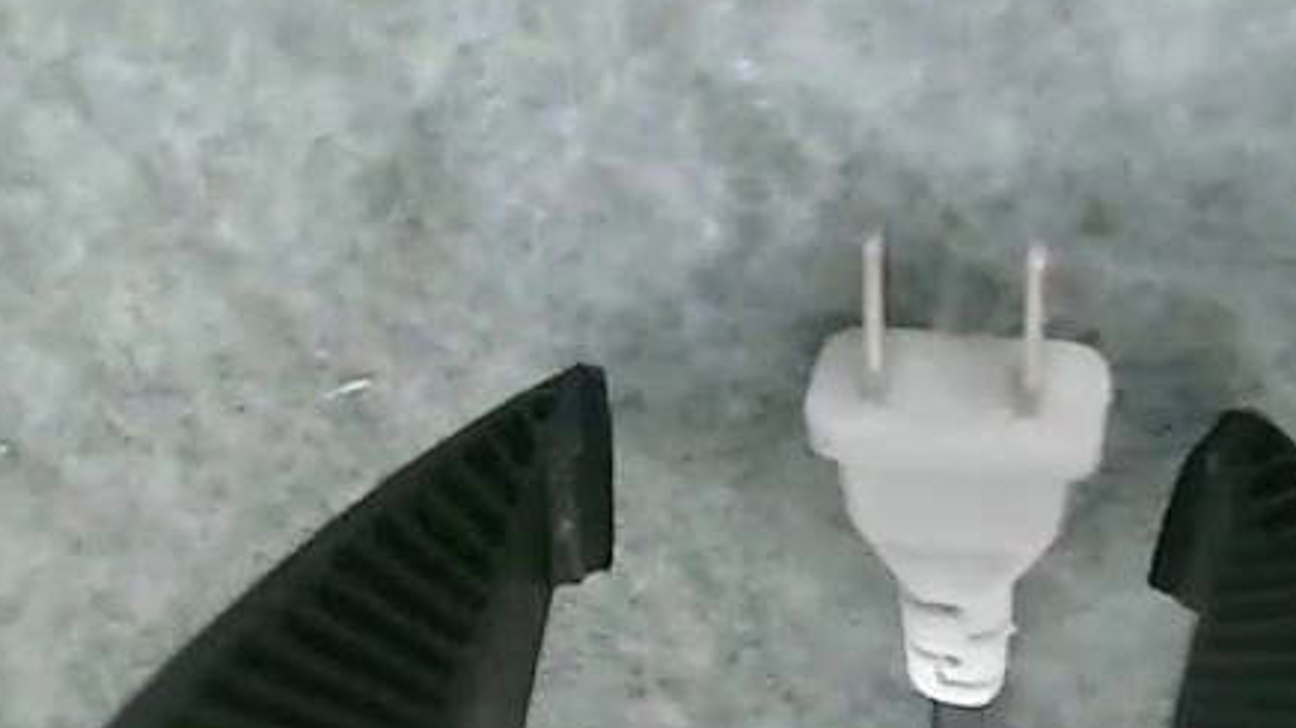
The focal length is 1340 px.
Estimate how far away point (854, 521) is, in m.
0.13
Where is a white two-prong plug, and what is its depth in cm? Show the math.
Position in the image: (961, 447)
Edge pixels: (859, 530), (1108, 425)
Size in the image = sqrt((1108 - 859)**2 + (530 - 425)**2) = 270 px
Physical size ~ 2.5 cm
Depth = focal length * physical size / size in the image = 1340 * 2.5 / 270 = 12.4 cm
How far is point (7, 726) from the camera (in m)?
0.15
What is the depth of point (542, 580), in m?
0.11
